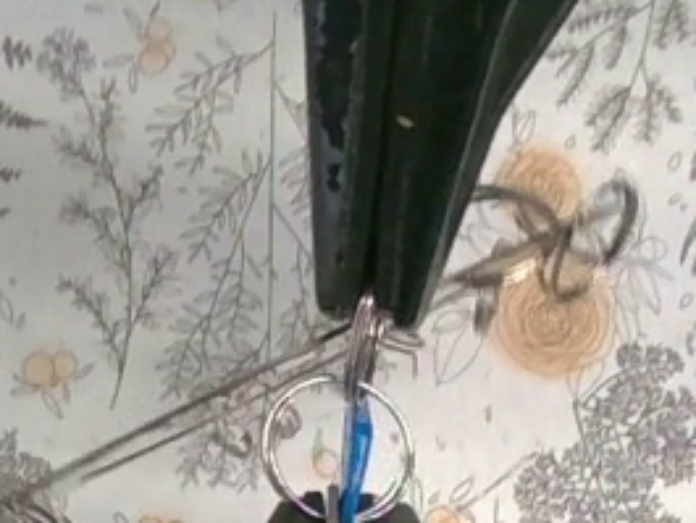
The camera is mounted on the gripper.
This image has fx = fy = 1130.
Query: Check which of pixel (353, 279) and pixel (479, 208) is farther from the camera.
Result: pixel (479, 208)
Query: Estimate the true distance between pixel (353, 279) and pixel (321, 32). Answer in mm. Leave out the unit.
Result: 30
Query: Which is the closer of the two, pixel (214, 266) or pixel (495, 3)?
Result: pixel (495, 3)
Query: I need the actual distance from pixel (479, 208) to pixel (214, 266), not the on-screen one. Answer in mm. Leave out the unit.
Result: 89
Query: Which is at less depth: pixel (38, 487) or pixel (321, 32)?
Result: pixel (321, 32)
